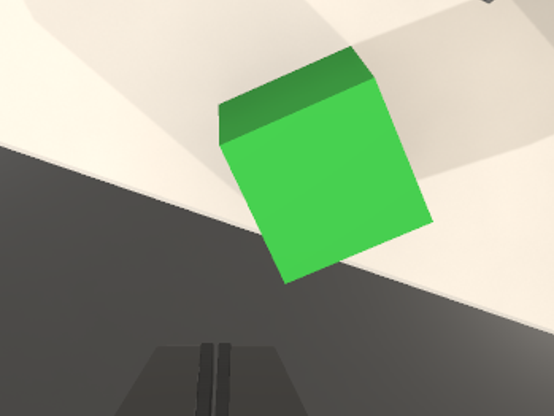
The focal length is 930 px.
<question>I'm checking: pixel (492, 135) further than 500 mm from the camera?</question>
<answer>No.</answer>
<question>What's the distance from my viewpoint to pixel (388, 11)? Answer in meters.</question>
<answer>About 0.254 m.</answer>
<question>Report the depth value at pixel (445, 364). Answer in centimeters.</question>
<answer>About 138.1 cm.</answer>
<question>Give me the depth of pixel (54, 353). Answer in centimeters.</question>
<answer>About 133.4 cm.</answer>
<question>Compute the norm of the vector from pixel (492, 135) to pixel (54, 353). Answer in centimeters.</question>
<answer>About 115.6 cm.</answer>
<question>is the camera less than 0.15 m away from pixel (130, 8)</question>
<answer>No.</answer>
